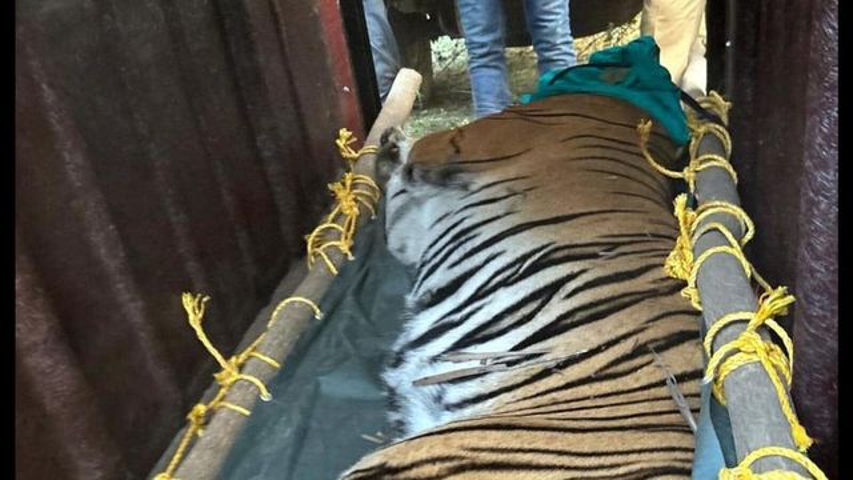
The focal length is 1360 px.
Estimate the camera's range to the teal cloth @ (624,83). (Unit: feet) A rough figure will do. Don't use digits. Thirteen feet.
How much deeper does the point at (265,24) sit in the image than the point at (64,191), in feet? A rough figure will do. Don't use digits. Three feet.
Tell me the distance between the camera and the point at (85,398). (Unit: feet) A rough figure will do. Don't use digits. Nine feet.
How far into the scene is the point at (153,39), counting from the camera, in feet? A rough figure will do. Don't use digits. Eleven feet.
